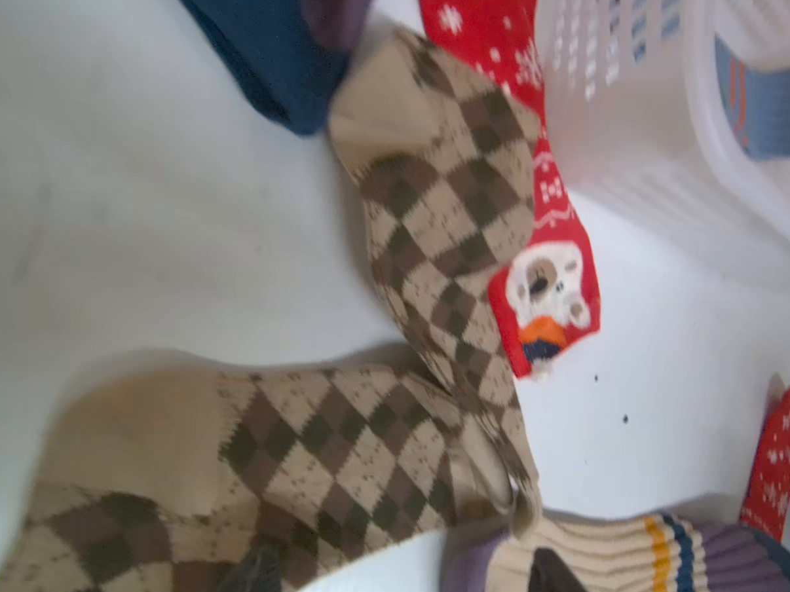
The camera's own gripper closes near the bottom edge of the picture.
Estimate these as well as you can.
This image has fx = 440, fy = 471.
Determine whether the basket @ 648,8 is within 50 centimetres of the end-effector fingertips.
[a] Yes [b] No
[a]
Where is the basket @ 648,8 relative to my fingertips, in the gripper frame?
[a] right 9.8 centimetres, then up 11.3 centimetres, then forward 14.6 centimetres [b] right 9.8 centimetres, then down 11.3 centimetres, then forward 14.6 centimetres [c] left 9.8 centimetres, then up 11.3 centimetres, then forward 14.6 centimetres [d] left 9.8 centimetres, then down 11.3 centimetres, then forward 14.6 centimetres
[a]
